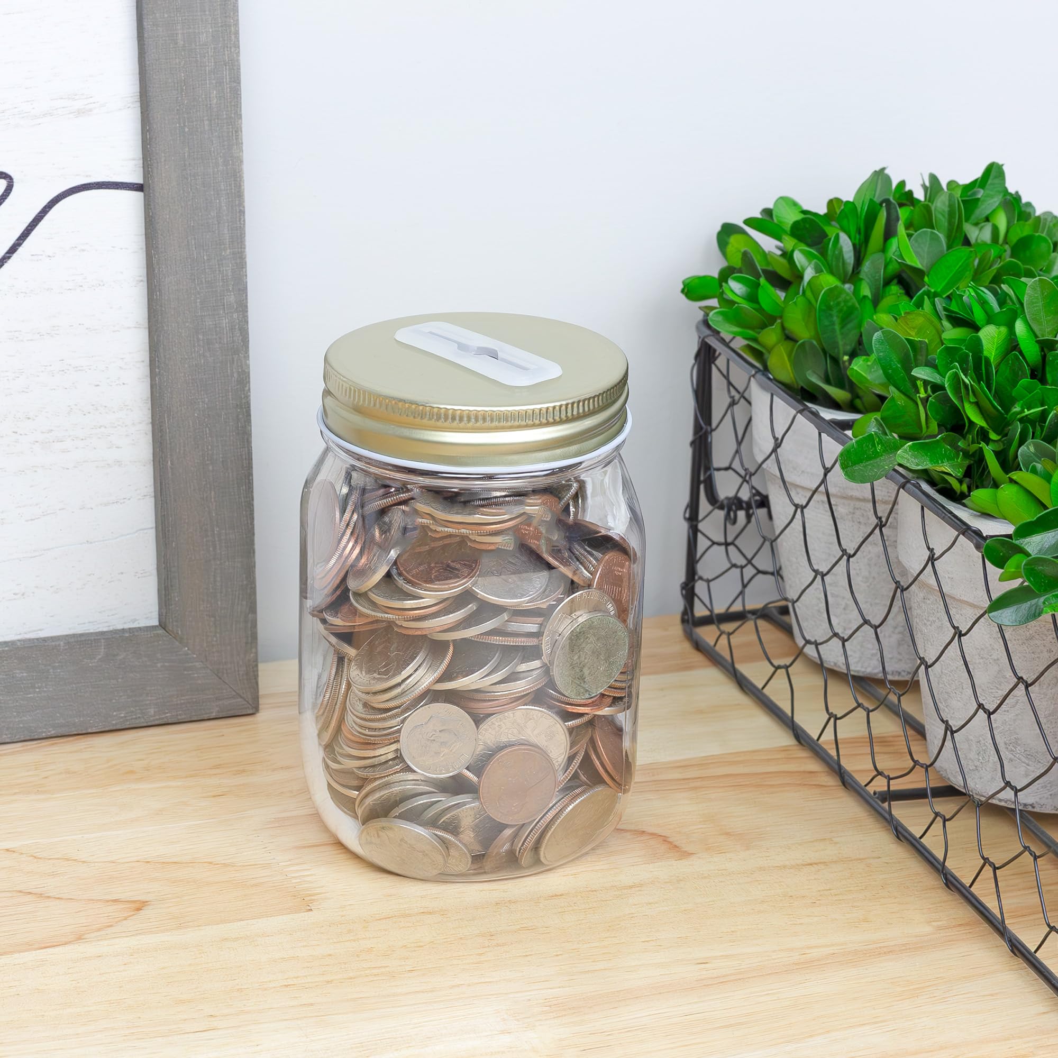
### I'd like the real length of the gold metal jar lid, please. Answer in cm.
7.0 cm.

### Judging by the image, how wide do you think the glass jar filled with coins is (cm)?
7.9 cm.

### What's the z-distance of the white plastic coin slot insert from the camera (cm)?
43.7 cm.

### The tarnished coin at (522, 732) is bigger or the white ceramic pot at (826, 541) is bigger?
The white ceramic pot.

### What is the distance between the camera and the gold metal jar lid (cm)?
41.4 cm.

